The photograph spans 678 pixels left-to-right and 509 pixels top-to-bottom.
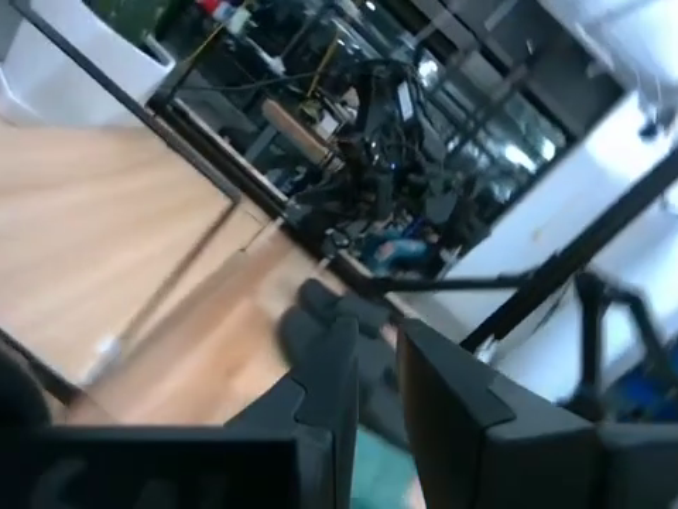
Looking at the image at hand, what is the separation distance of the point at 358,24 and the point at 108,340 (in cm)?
503.6

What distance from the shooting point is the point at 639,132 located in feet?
13.403

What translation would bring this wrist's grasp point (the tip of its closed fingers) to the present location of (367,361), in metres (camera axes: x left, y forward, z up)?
(-0.021, 0.379, -0.094)

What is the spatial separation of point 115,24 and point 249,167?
472 millimetres

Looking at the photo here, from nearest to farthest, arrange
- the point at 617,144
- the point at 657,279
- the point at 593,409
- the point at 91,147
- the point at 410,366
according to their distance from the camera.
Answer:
1. the point at 410,366
2. the point at 91,147
3. the point at 593,409
4. the point at 657,279
5. the point at 617,144

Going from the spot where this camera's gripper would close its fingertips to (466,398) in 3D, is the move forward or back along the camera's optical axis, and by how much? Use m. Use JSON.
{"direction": "back", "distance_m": 0.043}

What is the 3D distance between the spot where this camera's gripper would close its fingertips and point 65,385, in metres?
0.206

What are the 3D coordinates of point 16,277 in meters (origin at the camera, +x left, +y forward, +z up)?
(0.191, 0.267, -0.014)

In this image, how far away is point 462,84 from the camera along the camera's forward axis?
4.616 metres

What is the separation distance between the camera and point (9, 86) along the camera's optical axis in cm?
45.3

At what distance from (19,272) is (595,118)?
4.840 m

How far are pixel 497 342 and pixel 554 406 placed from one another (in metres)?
0.820

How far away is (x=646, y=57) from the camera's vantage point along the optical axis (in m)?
3.662

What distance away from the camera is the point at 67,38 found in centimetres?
42.9

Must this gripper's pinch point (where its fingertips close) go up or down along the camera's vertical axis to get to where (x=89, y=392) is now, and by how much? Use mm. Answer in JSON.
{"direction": "down", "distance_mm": 70}

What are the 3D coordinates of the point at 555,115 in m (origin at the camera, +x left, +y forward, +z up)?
(-2.034, 4.280, 1.305)

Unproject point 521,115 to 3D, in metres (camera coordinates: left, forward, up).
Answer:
(-1.775, 4.436, 1.350)

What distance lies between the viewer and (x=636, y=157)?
13.437 ft

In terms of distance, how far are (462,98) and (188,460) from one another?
5018 millimetres

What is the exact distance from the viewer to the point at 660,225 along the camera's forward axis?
372.5 cm

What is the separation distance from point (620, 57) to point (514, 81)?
0.906 meters

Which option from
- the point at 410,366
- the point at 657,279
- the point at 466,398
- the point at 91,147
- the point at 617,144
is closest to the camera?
the point at 466,398

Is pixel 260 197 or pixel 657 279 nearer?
pixel 260 197

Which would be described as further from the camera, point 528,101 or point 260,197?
point 528,101

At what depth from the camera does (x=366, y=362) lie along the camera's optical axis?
0.485 metres

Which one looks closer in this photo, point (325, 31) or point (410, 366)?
point (410, 366)

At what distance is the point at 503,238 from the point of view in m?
4.470
